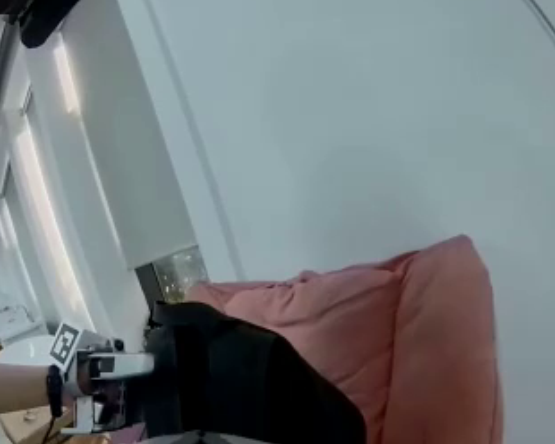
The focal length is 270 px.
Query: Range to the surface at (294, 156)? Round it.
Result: 58 cm
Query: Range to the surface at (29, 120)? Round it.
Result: 174 cm
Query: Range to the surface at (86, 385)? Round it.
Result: 23 cm
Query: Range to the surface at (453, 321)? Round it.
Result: 36 cm
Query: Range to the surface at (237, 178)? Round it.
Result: 65 cm
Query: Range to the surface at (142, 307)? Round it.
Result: 129 cm
